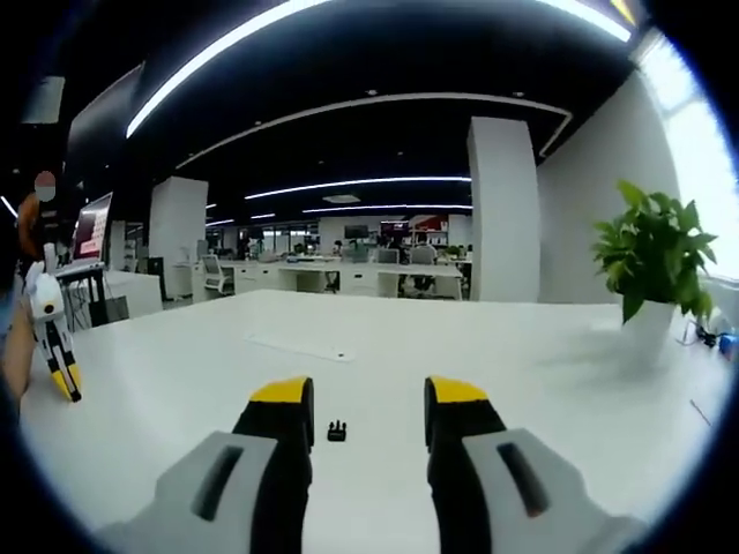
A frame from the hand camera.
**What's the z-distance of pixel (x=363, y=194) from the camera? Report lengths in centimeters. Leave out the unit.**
446.1

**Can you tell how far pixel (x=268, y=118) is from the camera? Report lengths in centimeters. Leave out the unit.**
235.5

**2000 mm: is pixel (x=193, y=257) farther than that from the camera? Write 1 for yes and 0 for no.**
1

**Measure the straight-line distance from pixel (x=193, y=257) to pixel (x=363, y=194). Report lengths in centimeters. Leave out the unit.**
362.3

